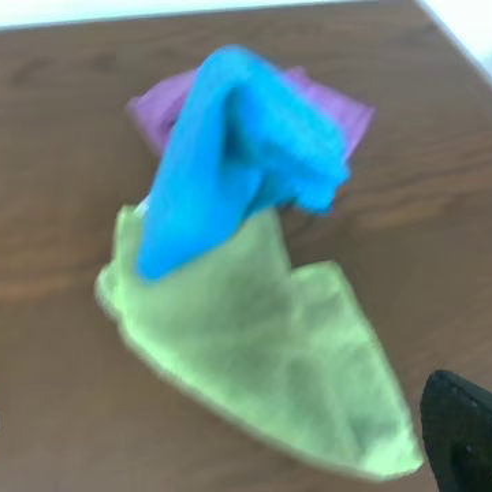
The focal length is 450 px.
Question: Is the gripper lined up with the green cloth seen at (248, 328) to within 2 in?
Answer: no

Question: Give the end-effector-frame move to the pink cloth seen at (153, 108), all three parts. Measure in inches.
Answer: left 1.9 in / up 0.5 in / forward 14.9 in

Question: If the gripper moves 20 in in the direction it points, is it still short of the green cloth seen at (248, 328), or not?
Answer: no

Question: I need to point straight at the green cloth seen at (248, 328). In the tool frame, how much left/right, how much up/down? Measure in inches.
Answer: right 1.4 in / down 4.8 in

